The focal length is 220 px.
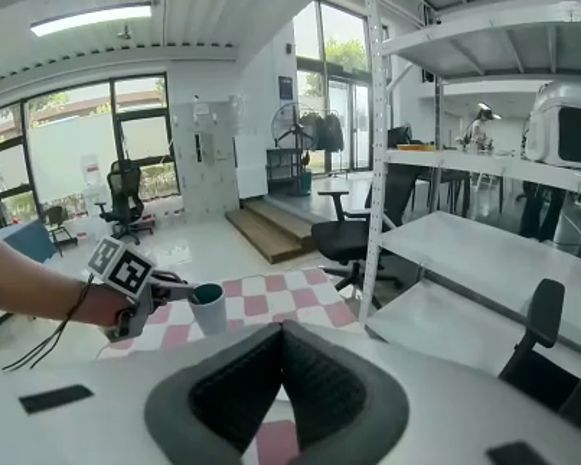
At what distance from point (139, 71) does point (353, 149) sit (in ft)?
15.31

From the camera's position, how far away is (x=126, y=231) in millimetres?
2593

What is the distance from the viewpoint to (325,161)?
4.73 metres

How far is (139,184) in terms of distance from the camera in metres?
2.48

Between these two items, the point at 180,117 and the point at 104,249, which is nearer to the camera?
the point at 104,249

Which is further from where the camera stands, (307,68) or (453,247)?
(307,68)

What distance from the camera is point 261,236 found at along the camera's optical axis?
7.815 feet

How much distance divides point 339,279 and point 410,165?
974 millimetres

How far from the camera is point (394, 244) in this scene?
0.86 m

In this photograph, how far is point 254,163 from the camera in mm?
3309

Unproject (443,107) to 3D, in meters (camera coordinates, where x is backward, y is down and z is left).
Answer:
(-0.961, -0.681, -0.859)

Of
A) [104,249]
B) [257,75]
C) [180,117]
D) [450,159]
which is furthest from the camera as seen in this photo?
[257,75]

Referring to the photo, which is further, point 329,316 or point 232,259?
point 232,259

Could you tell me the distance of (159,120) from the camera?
2910 mm

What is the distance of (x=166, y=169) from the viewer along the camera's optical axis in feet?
10.54

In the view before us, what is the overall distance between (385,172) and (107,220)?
10.223 feet

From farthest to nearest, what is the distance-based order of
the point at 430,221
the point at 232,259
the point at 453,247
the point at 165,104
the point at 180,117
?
the point at 165,104, the point at 180,117, the point at 232,259, the point at 430,221, the point at 453,247

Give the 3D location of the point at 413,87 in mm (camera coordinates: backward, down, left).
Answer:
(-4812, -3928, -3406)

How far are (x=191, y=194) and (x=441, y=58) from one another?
3.20m

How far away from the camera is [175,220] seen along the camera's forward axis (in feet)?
10.63

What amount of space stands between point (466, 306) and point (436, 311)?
20.8 cm

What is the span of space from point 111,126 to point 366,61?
225.24 inches

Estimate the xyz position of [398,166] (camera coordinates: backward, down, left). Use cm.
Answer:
(-125.9, -40.8, -68.5)
